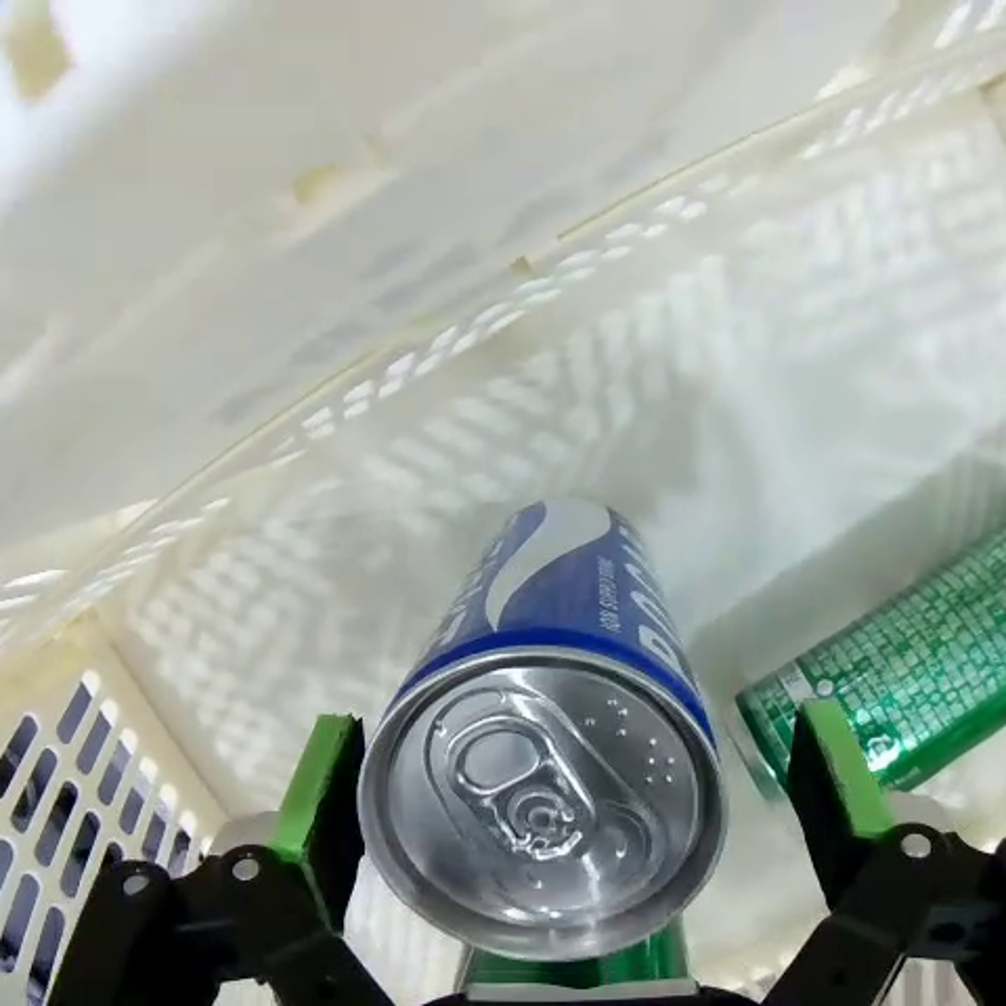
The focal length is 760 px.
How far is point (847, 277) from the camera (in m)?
0.209
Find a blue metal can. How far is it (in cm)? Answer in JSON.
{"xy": [541, 774], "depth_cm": 10.0}
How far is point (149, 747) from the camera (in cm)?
22.6
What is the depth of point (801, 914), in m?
0.248
